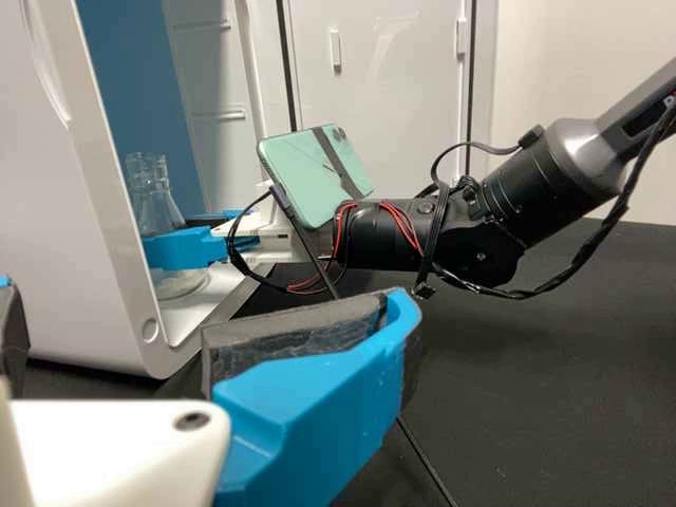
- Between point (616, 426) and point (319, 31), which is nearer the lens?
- point (616, 426)
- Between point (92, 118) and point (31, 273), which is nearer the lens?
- point (92, 118)
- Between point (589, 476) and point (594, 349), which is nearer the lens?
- point (589, 476)
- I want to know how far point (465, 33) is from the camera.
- 0.525 m
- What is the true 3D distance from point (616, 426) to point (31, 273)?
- 0.432 m
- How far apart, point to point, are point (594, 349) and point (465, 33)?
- 0.354 m
